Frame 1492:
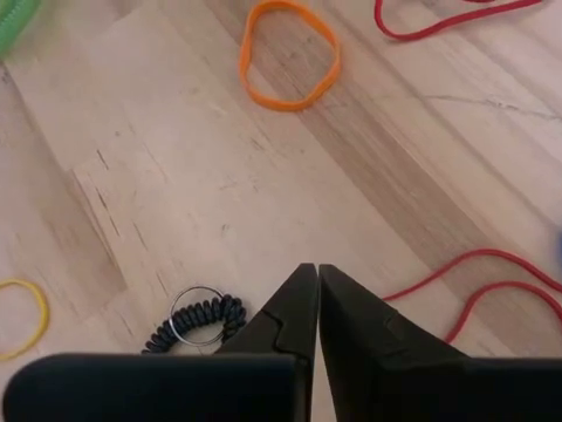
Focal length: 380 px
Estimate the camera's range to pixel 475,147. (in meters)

0.166

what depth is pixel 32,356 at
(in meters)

0.172

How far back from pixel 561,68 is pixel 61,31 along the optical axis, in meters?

0.054

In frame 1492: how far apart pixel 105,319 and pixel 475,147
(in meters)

0.182

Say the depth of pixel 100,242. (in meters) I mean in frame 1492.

0.182

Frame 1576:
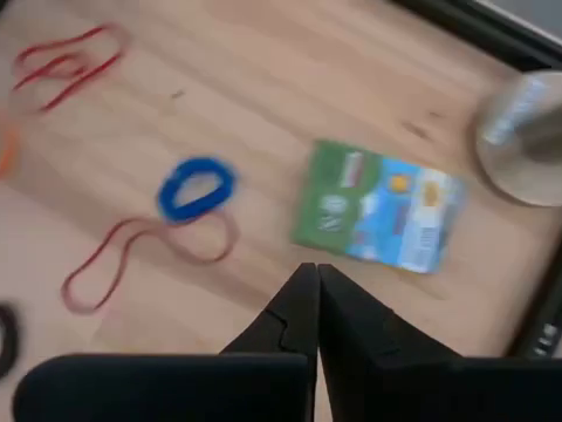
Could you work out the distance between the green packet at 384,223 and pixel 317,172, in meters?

0.057

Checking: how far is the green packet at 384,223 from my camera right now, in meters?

0.255

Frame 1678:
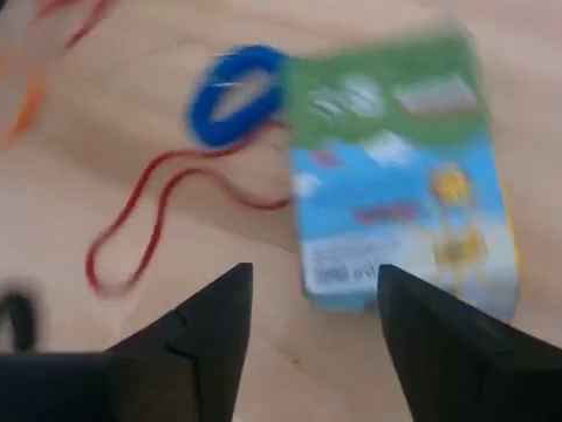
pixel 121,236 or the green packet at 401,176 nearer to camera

green packet at 401,176

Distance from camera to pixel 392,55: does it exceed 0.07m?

yes

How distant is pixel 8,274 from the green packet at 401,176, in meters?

0.216

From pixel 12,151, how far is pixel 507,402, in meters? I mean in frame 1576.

0.347

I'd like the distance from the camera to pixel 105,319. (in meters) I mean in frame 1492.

0.171

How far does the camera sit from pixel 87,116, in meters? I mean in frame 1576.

0.293

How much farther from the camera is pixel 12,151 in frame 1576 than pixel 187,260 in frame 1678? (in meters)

0.106

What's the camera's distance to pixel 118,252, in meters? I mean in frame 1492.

0.179

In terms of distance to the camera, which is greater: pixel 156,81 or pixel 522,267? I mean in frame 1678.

pixel 156,81

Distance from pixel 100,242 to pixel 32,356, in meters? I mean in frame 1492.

0.059

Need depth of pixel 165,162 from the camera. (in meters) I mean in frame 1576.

0.289

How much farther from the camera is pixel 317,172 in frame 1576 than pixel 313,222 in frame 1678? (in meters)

0.121

